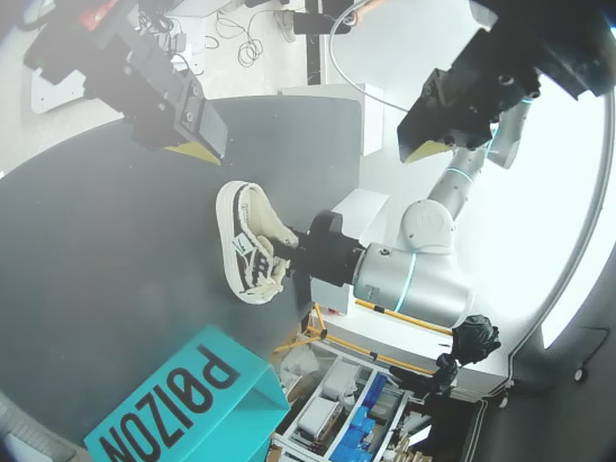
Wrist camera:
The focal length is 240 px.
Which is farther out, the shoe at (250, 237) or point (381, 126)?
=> Point (381, 126).
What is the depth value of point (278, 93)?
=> 1435mm.
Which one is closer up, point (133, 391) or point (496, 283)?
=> Point (133, 391).
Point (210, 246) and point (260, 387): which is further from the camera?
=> Point (260, 387).
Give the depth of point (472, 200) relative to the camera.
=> 1419mm.
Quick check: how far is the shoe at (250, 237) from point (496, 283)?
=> 2096mm.
